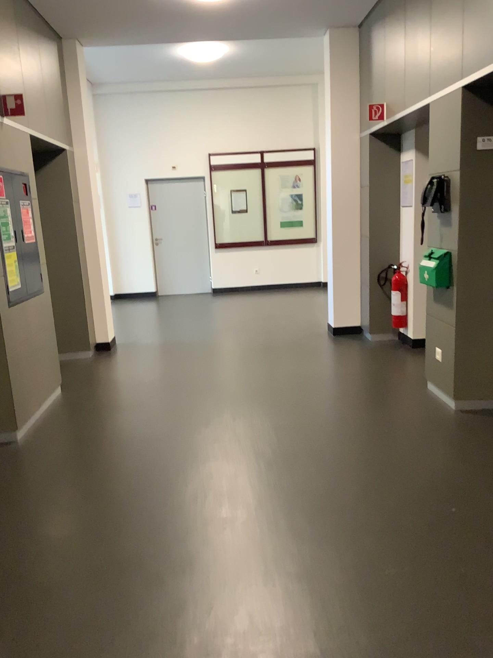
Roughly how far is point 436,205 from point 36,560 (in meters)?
3.14

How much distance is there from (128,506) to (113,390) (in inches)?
76.3

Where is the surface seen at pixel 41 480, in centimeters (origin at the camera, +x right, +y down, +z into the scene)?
(-116, 86, 306)

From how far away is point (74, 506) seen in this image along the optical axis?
2.76 metres

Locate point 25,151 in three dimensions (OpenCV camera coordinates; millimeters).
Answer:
(-1585, -1252, 3904)

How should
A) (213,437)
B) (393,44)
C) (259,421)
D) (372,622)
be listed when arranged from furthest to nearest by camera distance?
(393,44) → (259,421) → (213,437) → (372,622)

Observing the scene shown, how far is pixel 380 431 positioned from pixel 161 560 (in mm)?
1717

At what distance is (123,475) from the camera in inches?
120

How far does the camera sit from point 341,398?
163 inches

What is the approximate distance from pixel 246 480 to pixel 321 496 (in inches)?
16.5

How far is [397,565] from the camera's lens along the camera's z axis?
2203mm

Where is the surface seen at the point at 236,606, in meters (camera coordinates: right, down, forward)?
(-0.04, 1.03, 2.02)

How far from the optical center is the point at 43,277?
418 centimetres

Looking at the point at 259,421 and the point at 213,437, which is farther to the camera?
the point at 259,421

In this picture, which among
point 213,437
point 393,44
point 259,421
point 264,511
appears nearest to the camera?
point 264,511

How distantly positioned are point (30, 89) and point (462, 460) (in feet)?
13.4

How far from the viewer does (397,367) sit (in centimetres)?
487

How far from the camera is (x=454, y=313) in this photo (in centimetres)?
357

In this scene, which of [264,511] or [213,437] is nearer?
[264,511]

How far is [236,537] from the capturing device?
2.44 metres

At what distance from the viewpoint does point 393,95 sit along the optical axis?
4406 mm

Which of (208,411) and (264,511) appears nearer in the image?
(264,511)

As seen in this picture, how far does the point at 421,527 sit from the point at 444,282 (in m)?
1.78
